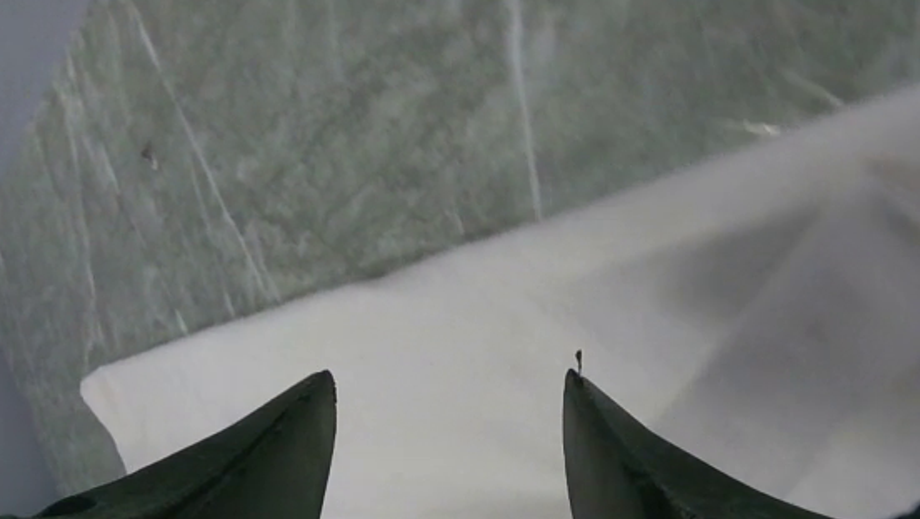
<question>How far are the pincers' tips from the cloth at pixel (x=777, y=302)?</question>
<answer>The gap between the jaw tips and the cloth at pixel (x=777, y=302) is about 7.9 cm.</answer>
